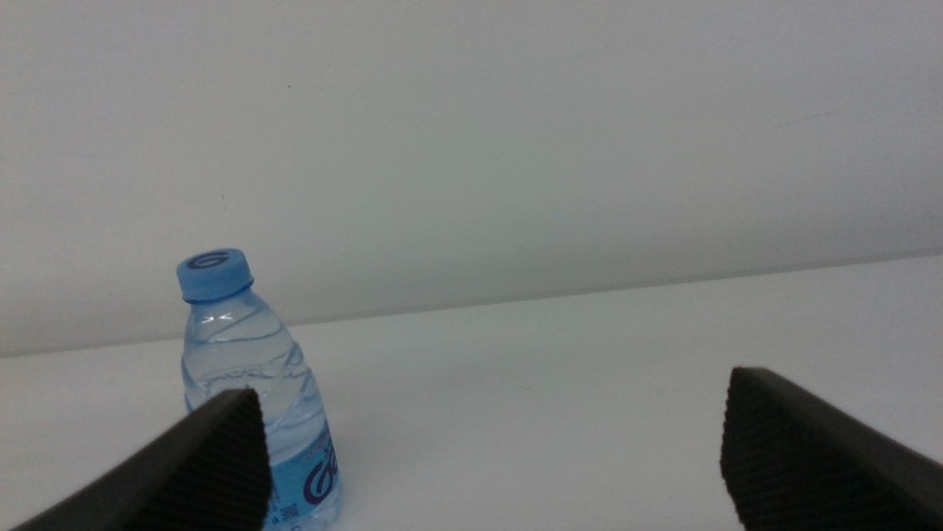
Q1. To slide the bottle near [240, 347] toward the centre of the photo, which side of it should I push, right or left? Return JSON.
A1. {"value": "left"}

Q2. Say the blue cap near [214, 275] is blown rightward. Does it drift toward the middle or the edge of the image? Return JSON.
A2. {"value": "the middle"}

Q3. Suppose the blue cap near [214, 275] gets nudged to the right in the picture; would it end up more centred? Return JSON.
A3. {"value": "yes"}

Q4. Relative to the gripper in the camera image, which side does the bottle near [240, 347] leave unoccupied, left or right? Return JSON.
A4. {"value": "right"}

